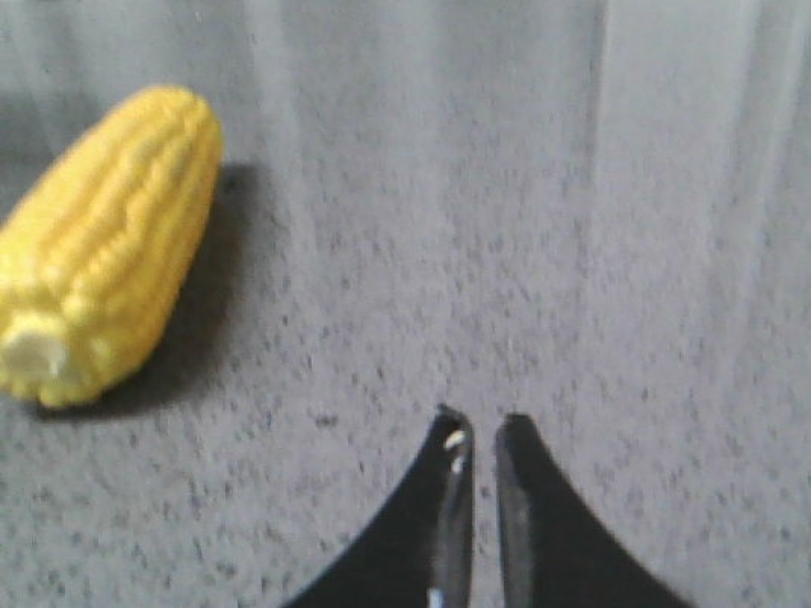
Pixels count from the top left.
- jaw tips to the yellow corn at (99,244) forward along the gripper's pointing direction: 0.088 meters
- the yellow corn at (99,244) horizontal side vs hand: left
